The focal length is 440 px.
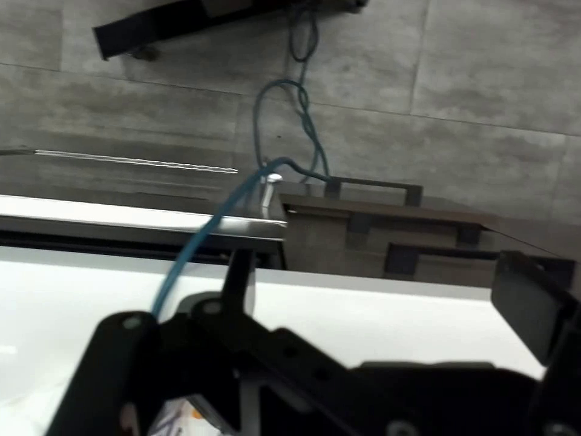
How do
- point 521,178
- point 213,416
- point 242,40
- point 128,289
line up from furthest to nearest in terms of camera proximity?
point 521,178
point 242,40
point 128,289
point 213,416

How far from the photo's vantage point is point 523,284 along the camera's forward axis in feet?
0.457

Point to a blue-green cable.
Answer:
[202, 234]

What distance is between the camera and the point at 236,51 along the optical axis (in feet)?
3.883

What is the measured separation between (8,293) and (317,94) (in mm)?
1019

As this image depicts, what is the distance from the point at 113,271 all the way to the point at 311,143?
3.111ft

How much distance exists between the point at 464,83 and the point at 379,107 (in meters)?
0.255

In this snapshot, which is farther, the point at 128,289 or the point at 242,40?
the point at 242,40

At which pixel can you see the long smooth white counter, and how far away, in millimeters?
(384, 324), 376 millimeters

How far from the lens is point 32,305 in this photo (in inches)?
13.96

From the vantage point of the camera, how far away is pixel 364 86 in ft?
4.097

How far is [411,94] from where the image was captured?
4.154 feet

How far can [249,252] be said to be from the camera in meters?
0.149

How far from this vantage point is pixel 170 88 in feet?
3.894

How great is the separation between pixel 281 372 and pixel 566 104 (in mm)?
1511

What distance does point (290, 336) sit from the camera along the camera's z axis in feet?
0.314

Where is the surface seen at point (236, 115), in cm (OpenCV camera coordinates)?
(-14.8, -28.0, 121.4)

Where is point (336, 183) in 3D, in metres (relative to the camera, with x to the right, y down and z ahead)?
(0.112, -0.084, 1.089)

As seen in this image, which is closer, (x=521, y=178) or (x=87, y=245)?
(x=87, y=245)
